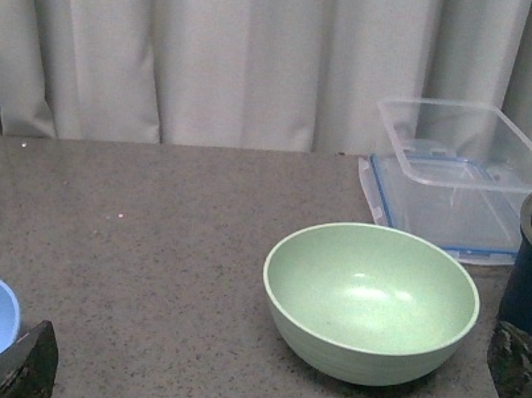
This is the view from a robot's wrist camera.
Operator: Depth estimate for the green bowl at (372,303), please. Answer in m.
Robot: 0.396m
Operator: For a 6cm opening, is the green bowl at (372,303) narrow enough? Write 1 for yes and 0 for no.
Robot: 0
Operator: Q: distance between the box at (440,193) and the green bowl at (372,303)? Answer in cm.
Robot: 11.7cm
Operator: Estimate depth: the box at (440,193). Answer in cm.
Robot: 43.8cm
